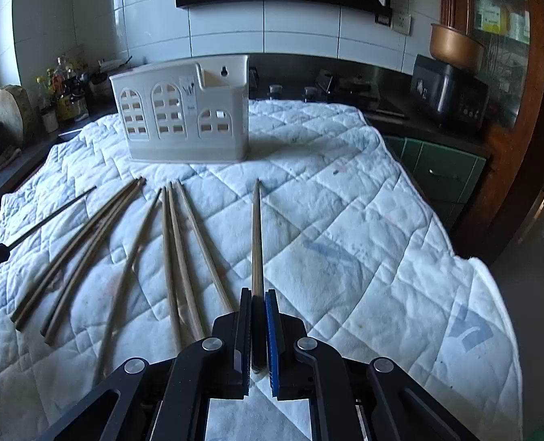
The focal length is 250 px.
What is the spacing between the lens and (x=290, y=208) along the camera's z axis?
26.1cm

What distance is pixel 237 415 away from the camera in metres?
0.12

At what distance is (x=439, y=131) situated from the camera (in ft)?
2.07

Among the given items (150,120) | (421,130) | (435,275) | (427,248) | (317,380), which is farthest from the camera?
(421,130)

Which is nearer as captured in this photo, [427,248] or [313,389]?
[313,389]

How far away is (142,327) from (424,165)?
82.8cm

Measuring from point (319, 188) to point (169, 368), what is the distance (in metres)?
0.26

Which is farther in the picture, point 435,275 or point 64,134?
point 64,134

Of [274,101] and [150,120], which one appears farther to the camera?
[274,101]

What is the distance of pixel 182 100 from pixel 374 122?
1.759ft

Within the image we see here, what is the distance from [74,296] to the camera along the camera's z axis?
162 mm

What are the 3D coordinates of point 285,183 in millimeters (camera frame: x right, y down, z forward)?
(17, -45, 297)

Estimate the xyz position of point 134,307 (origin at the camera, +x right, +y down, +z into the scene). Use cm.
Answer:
(-10.8, 6.8, 16.6)

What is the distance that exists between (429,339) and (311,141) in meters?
0.33

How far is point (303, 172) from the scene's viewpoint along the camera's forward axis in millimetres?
316

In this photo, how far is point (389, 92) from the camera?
3.119 feet

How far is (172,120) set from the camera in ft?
0.95

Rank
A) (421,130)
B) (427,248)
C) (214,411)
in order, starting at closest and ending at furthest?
1. (214,411)
2. (427,248)
3. (421,130)

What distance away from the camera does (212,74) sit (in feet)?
0.98

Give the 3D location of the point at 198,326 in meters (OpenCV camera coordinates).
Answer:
(-0.050, 0.073, 0.155)

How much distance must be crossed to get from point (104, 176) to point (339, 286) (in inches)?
13.62

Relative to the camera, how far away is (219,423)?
0.360 feet

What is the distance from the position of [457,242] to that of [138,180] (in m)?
1.14
